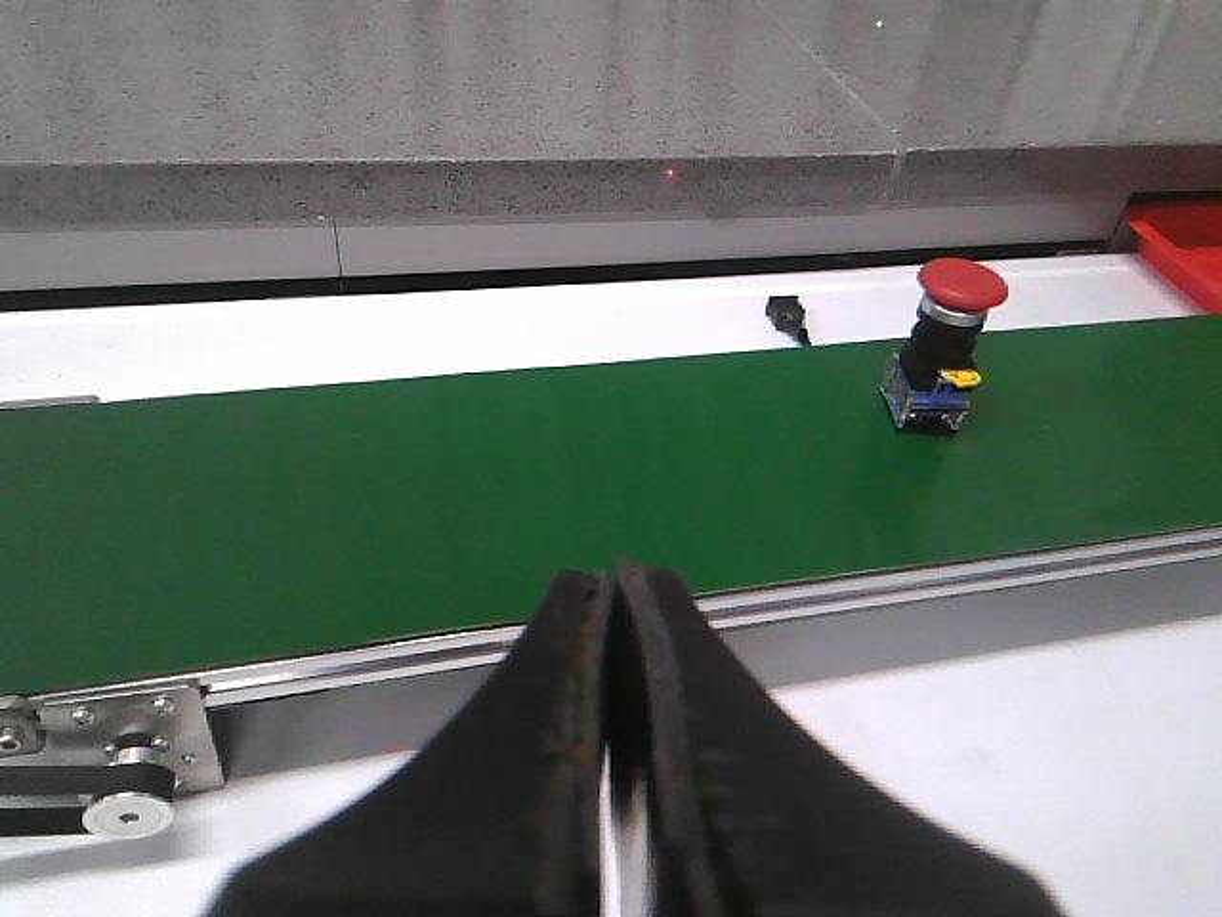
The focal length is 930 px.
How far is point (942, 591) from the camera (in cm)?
39.4
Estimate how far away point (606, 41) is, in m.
0.746
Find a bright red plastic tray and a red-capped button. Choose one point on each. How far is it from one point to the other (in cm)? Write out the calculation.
Bright red plastic tray: at (1177, 230), depth: about 73.4 cm
Red-capped button: at (961, 285), depth: about 41.0 cm
Gap in the image plane: about 30.0 cm
Depth gap = 73.4 - 41.0 = 32.4 cm
Distance = sqrt(gap in the image plane^2 + depth gap^2) = sqrt(30.0^2 + 32.4^2) = 44.2 cm
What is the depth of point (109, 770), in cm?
31.2
